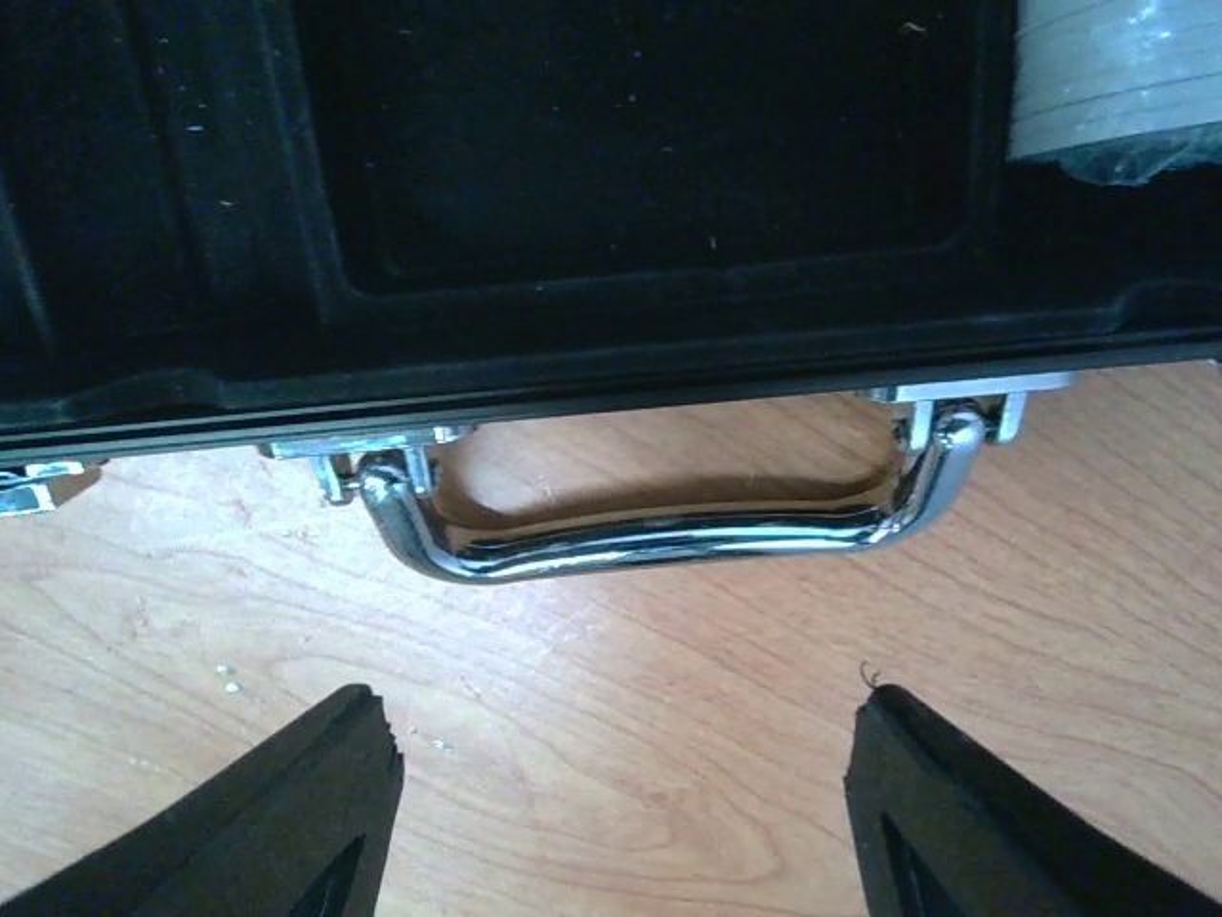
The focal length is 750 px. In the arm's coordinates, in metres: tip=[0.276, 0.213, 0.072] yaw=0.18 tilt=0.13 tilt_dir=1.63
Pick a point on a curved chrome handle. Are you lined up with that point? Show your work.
Curved chrome handle: at (434, 545)
Going straight down, the gripper lands at: (618, 551)
Offset right in the image ≈ -0.034 m
Offset up in the image ≈ 0.004 m
Image right, in the arm's axes = (cos(yaw), sin(yaw)) = (cos(0.18), sin(0.18)) = (0.984, 0.179)
Image up, in the arm's axes = (-sin(yaw), cos(yaw)) = (-0.179, 0.984)
Move = offset right * image right + offset up * image up = -0.034 * (0.984, 0.179) + 0.004 * (-0.179, 0.984) = (-0.034, -0.002) m
Goal = tip + move = (0.276, 0.213) + (-0.034, -0.002) = (0.242, 0.211) m
Distance to move = sqrt((-0.034)^2 + (-0.002)^2) = 0.034 m
Lined up (within 0.02 m)? 0.034 >= 0.02, so no
